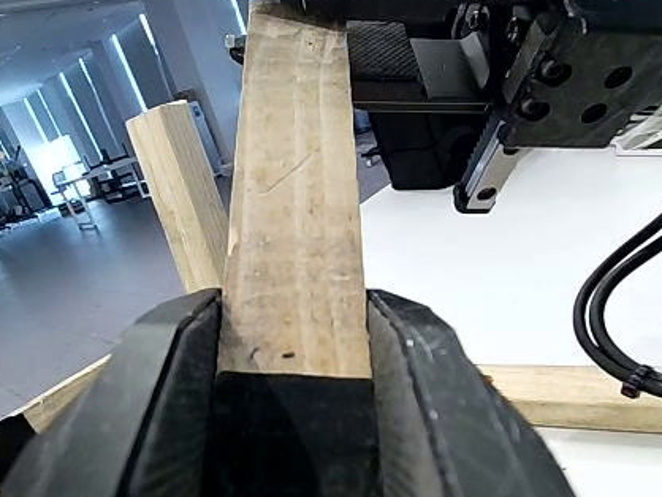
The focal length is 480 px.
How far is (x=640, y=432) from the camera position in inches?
10.15

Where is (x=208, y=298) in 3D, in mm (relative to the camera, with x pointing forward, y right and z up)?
(90, -24, -10)

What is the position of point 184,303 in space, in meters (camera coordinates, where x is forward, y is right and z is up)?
(0.085, -0.027, -0.010)

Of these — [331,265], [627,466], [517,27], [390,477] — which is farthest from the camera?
[627,466]

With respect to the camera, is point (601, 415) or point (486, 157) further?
point (601, 415)

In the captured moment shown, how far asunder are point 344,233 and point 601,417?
0.234 meters

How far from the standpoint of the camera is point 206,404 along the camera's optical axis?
0.076 meters

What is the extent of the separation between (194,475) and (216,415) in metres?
0.012

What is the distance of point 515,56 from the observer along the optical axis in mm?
146

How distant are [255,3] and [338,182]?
62 millimetres

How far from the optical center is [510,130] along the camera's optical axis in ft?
0.492

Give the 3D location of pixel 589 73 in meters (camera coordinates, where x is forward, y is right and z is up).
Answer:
(0.137, 0.070, 0.047)

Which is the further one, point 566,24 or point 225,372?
point 566,24

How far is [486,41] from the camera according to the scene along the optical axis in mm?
154

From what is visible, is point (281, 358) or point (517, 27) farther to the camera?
point (517, 27)

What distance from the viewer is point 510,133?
0.495ft

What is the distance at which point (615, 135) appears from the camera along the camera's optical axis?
0.519 ft

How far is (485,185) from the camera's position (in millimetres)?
172

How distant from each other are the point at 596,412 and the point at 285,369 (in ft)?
0.796

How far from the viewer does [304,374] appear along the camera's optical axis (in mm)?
85

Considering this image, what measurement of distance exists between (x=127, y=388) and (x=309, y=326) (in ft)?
0.128

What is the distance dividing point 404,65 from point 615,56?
0.058 metres

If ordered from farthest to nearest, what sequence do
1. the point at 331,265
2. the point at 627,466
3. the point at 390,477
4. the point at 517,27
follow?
the point at 627,466 > the point at 517,27 > the point at 331,265 > the point at 390,477
